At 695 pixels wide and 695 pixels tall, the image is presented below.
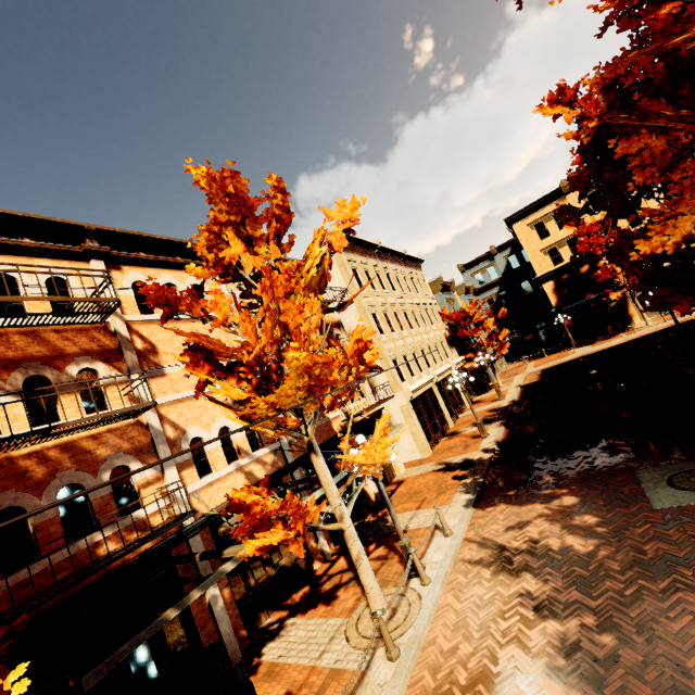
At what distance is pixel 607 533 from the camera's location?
7535 millimetres

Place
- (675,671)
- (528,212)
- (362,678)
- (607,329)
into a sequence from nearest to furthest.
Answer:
1. (675,671)
2. (362,678)
3. (607,329)
4. (528,212)

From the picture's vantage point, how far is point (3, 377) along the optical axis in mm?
7215

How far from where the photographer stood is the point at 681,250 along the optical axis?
370 inches

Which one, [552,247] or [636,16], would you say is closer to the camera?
[636,16]

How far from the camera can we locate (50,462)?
7.25 metres

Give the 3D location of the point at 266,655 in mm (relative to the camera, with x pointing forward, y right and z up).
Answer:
(8117, -1890, -7191)

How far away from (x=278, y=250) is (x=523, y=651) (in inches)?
345

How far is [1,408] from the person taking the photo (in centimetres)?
700

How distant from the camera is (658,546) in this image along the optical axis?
662cm

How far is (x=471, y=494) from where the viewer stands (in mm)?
11836

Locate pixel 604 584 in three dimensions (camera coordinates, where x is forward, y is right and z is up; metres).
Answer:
(6.30, 4.66, -4.30)

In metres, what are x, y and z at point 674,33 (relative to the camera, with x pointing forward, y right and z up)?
(4.89, 4.61, 4.42)

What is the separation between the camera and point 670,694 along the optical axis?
4.34 meters

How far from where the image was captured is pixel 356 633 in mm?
7539

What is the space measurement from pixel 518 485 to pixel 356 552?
6.55 metres

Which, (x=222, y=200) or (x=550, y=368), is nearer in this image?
(x=222, y=200)

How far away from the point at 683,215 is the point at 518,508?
26.7 feet

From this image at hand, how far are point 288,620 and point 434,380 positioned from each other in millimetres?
16627

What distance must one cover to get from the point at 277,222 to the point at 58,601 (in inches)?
342

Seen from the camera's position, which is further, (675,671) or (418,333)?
(418,333)

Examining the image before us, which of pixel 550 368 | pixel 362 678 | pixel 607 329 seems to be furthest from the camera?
pixel 607 329

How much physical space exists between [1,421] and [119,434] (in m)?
2.14
